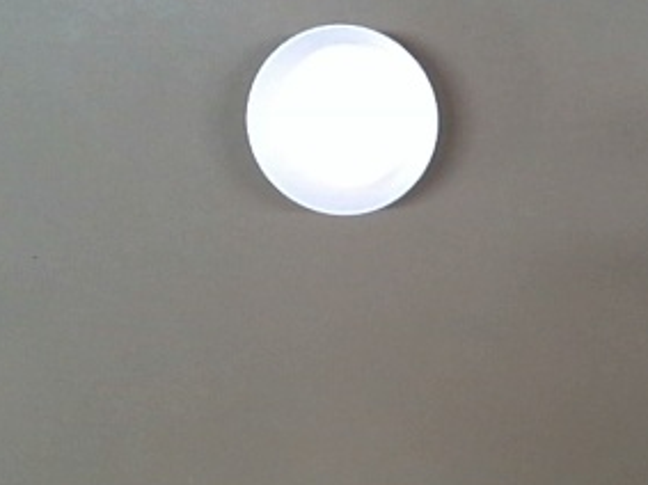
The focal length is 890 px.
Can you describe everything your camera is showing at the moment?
I see a single round, bright white object with a slightly shaded rim against a plain grey-brown surface. It is near the top of the view, and its middle is so bright that no detail shows. The rest of the surface looks empty apart from soft shadows and a tiny dark speck.
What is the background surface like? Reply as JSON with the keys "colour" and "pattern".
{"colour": "grey-brown", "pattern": "plain"}
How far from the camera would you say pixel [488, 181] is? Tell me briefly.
Around 59.5cm.
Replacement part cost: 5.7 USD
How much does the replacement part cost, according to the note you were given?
5.7 USD
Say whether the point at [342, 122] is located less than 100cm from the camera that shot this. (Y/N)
Y
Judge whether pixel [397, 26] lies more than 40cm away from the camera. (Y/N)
Y
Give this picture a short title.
White Disc on Plain Background
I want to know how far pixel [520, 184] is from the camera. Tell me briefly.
Approximately 59.2cm.
